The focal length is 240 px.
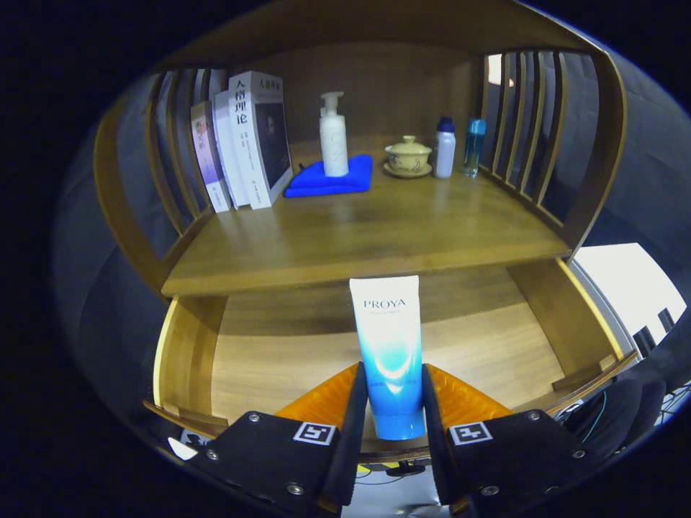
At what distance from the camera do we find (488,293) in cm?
31.0

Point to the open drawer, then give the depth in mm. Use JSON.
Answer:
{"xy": [264, 353], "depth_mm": 286}

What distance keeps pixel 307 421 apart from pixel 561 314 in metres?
0.321

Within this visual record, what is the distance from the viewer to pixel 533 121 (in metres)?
0.205

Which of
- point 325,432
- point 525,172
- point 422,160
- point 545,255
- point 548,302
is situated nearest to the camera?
point 325,432

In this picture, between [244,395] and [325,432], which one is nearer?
[325,432]

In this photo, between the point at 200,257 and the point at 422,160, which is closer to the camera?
the point at 200,257

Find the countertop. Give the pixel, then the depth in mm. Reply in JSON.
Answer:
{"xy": [358, 237], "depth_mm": 266}

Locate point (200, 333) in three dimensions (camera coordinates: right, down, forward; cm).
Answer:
(-20.9, 11.2, 26.8)

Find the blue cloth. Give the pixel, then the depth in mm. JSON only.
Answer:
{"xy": [330, 180], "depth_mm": 358}

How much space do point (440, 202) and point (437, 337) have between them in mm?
219

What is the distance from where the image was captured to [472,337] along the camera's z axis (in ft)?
0.859

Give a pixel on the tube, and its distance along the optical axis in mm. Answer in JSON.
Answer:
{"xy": [388, 346], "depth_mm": 117}

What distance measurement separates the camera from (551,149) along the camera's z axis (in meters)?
0.196

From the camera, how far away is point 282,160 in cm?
39.6

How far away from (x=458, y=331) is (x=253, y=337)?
288 mm

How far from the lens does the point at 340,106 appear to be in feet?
1.223

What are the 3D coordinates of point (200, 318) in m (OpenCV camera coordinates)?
(-0.211, 0.090, 0.278)

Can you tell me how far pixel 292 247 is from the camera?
0.873ft

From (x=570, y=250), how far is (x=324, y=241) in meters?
0.316

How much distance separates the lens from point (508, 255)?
0.694 feet
